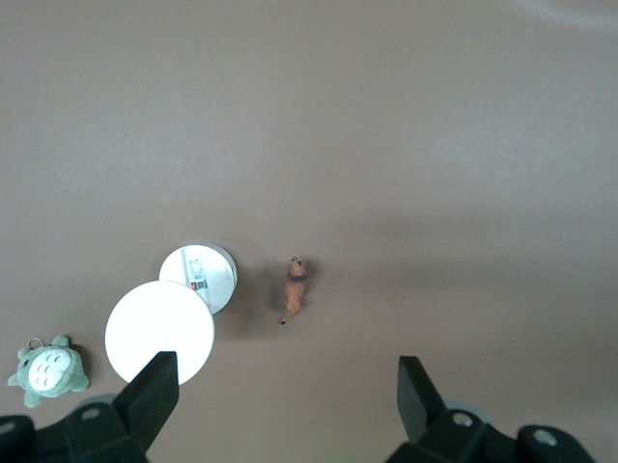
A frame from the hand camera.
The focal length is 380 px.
<question>Is the small reddish-brown lion statue at (293, 286) less than 20 cm away from the gripper tips or not? Answer yes or no.</question>
<answer>No</answer>
<question>How close are the fingertips to the white desk lamp at (158, 327), distance-wise? (in centimetres) Leave out the unit.</question>
<answer>29</answer>
